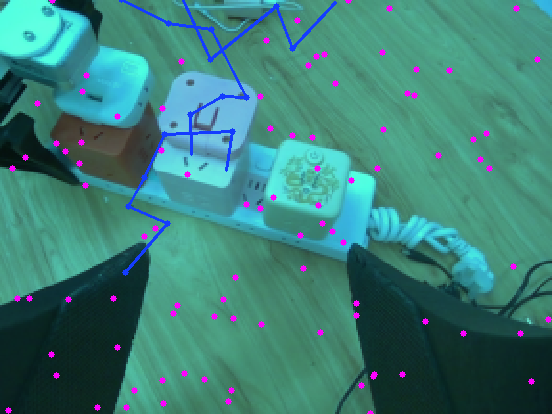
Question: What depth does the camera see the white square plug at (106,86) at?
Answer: Roughly 25.5 centimeters from the viewpoint.

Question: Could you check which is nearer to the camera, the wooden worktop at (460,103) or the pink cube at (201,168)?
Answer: The closer one is the pink cube.

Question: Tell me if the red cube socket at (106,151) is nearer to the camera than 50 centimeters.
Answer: yep

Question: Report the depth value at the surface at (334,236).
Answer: 31.3 centimeters from the camera.

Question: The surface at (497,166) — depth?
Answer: Close to 39.1 centimeters.

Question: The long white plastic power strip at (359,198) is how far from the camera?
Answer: I'd estimate 32.2 centimeters.

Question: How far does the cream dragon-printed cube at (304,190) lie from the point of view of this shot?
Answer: The cream dragon-printed cube at (304,190) sits about 24.4 centimeters away.

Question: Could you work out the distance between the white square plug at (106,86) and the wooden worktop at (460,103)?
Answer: ~36.3 centimeters

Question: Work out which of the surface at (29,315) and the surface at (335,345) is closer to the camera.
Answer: the surface at (29,315)

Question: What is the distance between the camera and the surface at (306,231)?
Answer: Maybe 27.8 centimeters.

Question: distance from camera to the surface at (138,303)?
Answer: Around 13.5 centimeters.

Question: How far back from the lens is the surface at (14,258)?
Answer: Somewhere near 32.5 centimeters.

